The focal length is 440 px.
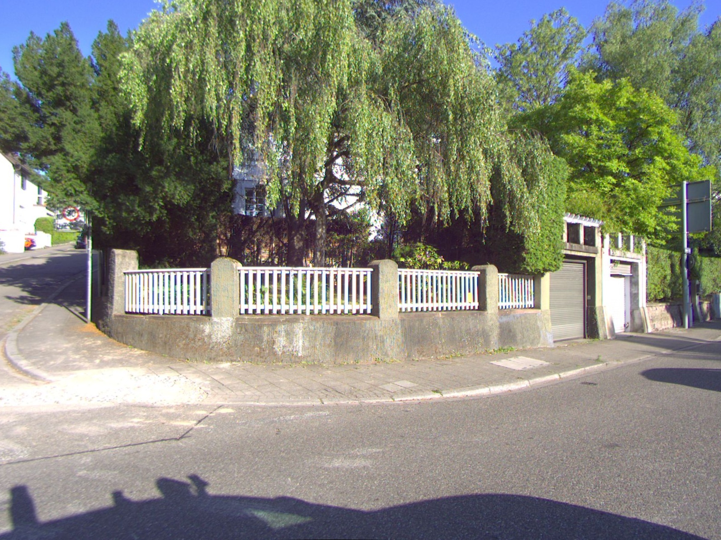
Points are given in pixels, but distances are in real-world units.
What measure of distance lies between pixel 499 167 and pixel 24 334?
31.6ft

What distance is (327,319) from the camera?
779 centimetres

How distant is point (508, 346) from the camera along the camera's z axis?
9.87 m

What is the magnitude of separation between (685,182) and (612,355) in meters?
12.1

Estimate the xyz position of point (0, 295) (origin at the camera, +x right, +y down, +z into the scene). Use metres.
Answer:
(-10.90, 0.74, 12.87)

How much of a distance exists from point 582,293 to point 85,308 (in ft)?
44.9

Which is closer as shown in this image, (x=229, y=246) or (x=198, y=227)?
(x=198, y=227)

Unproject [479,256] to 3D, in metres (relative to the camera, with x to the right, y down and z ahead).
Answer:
(3.15, -0.35, 12.01)

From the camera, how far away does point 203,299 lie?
7995 millimetres

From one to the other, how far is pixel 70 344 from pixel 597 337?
12970mm

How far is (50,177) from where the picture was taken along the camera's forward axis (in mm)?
9069

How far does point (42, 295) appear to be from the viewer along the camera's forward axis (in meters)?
13.1

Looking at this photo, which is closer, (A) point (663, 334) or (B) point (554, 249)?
(B) point (554, 249)

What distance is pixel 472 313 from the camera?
968 centimetres

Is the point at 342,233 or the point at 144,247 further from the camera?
the point at 342,233

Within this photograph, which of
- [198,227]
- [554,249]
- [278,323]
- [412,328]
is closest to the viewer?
[278,323]

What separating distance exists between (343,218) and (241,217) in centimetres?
473

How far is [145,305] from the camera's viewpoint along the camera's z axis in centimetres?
821

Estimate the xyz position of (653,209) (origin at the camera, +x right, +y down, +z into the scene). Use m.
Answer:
(11.76, -2.35, 18.52)

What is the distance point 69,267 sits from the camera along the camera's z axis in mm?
22109

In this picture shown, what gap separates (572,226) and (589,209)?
6.21 feet

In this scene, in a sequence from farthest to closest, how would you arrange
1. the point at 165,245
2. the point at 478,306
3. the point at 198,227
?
the point at 165,245 → the point at 198,227 → the point at 478,306

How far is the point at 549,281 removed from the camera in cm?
1280
